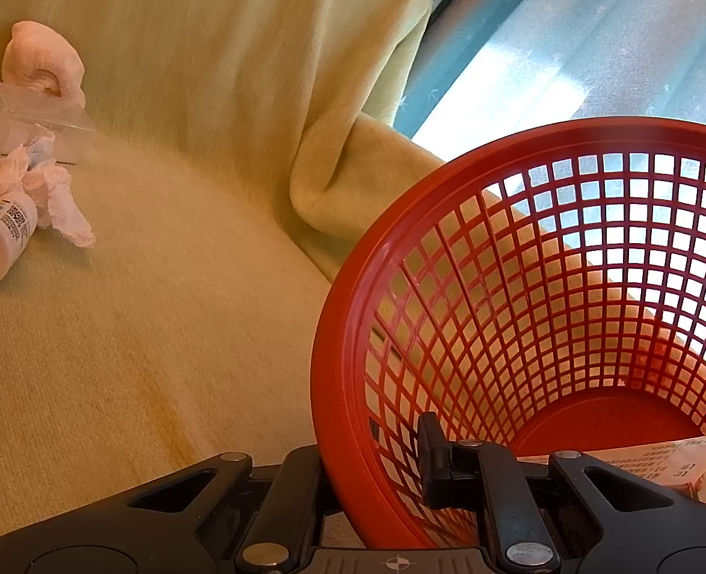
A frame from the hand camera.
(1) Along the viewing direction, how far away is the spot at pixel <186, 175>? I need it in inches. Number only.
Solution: 16.9
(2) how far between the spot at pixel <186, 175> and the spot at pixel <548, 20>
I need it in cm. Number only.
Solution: 48.1
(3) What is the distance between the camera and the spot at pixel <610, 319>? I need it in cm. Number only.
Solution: 17.6
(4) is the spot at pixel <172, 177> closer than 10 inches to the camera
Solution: no
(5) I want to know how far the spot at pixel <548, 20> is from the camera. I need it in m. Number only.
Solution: 0.477
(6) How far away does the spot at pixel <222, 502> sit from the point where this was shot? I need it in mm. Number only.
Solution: 69
